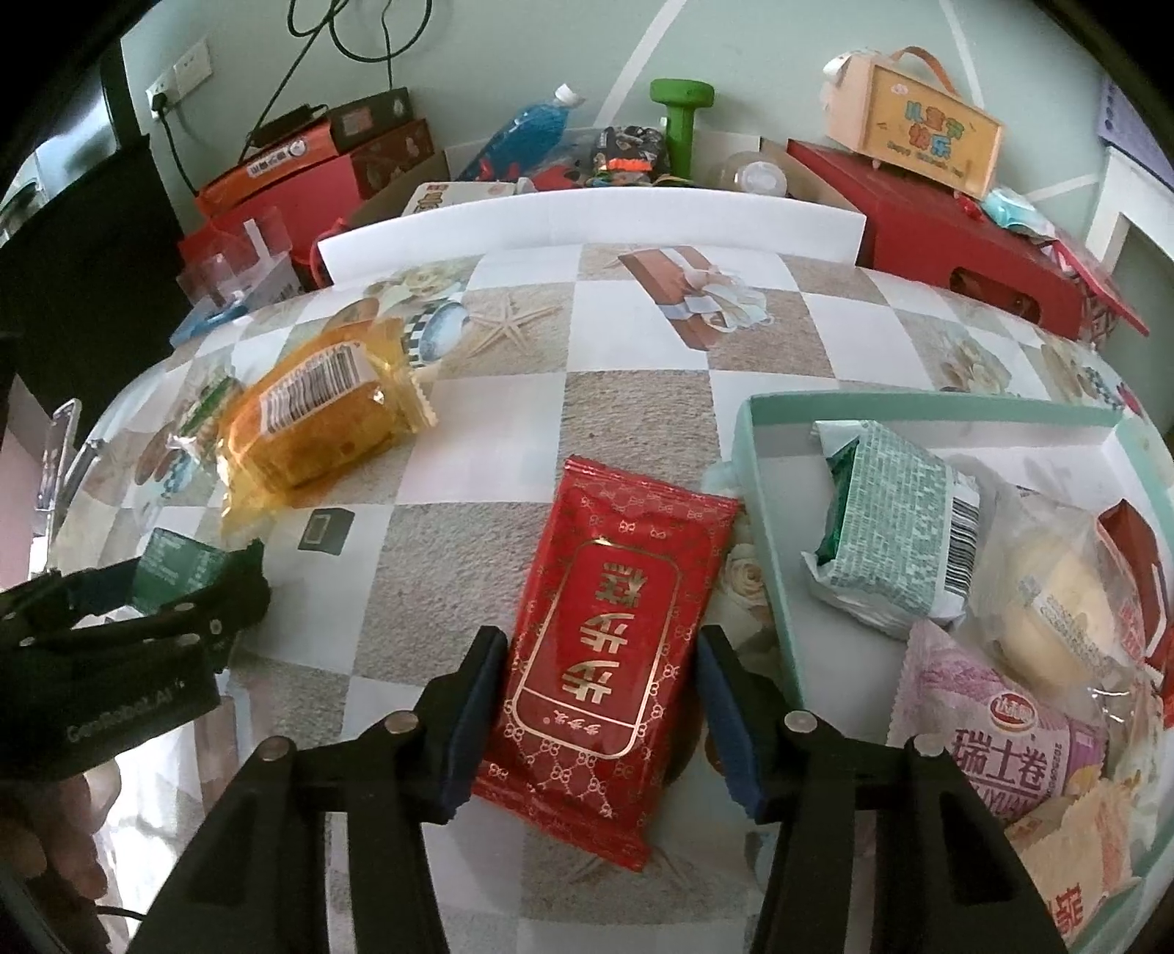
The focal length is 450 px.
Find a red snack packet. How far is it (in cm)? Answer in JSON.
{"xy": [629, 551], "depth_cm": 13.3}
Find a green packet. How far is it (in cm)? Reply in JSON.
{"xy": [894, 555], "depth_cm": 10.5}
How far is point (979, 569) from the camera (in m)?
0.098
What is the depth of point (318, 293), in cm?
24.5
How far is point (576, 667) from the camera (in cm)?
11.4
